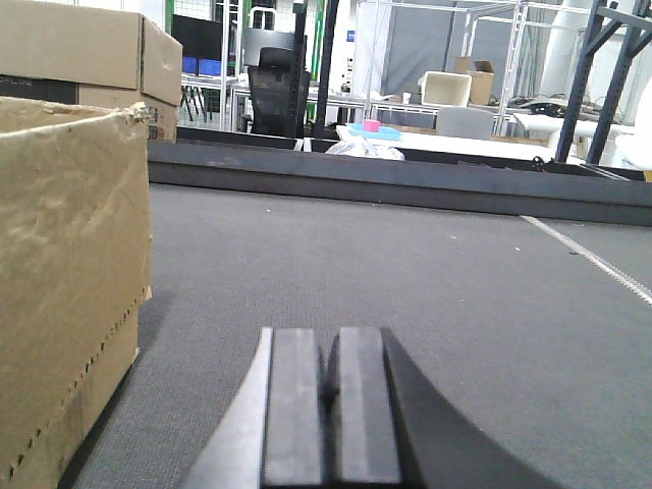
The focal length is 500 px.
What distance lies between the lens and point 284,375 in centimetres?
9.5

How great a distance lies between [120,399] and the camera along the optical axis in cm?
36.2

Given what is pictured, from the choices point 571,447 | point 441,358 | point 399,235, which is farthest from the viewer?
point 399,235

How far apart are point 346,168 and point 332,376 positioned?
89.2 cm

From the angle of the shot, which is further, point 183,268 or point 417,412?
point 183,268

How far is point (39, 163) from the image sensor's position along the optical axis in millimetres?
214

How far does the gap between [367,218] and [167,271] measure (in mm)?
385

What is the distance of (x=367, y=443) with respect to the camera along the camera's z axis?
0.081m

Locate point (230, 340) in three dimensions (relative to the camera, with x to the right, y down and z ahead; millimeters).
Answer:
(-85, 101, 454)

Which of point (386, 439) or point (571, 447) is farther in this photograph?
point (571, 447)

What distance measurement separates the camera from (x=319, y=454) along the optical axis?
0.078 m

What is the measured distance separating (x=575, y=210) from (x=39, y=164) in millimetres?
1007

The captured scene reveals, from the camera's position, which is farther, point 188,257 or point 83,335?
point 188,257

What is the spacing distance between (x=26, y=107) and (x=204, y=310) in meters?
0.239

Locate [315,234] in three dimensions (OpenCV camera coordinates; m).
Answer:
(-0.015, 0.010, 0.758)

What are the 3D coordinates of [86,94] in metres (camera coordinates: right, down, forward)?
(-0.425, -0.238, 0.903)

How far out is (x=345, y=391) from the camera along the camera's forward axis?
0.304 feet

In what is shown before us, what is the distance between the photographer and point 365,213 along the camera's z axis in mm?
893

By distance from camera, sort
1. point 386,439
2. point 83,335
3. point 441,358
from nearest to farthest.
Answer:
point 386,439 < point 83,335 < point 441,358

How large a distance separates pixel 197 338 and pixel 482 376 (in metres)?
0.253

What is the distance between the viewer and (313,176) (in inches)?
38.34

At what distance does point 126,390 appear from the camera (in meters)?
0.373

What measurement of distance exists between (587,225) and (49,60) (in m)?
1.020
